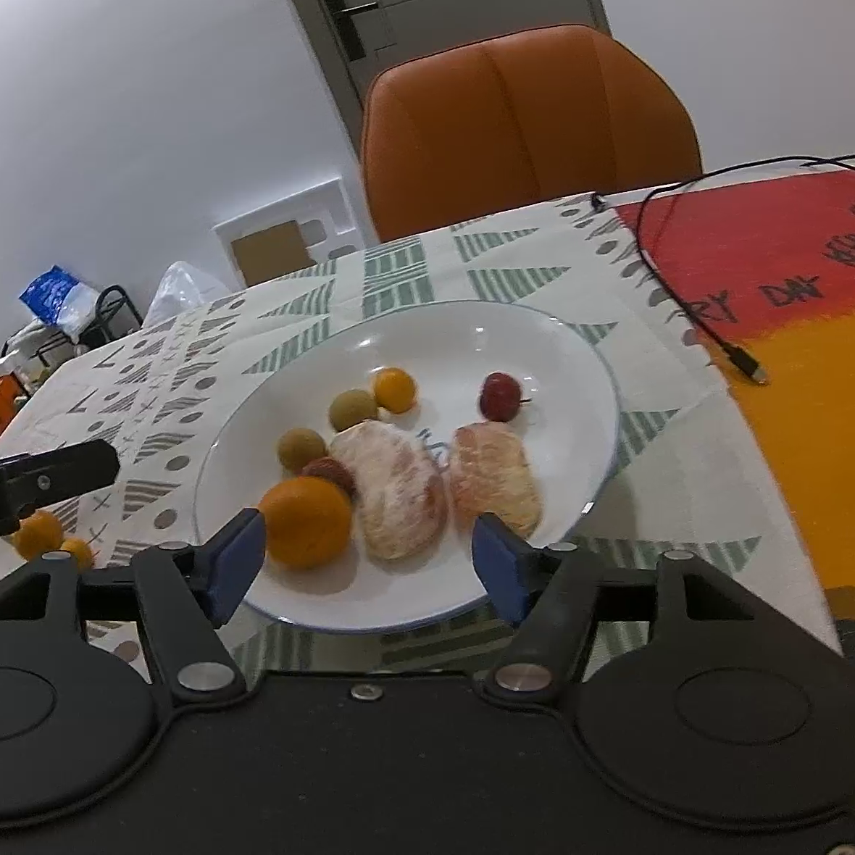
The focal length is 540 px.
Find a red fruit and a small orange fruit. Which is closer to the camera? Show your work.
Red fruit: pixel (501, 396), depth ≈ 25.8 cm
Small orange fruit: pixel (393, 388), depth ≈ 29.1 cm
Compare the depths: 25.8 < 29.1
Closer: red fruit
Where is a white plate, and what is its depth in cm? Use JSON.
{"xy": [568, 377], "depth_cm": 24.3}
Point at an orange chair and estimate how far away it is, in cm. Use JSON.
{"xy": [524, 124], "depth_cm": 67.1}
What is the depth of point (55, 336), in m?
1.89
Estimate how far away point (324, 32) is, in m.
1.34
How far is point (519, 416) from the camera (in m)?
0.26
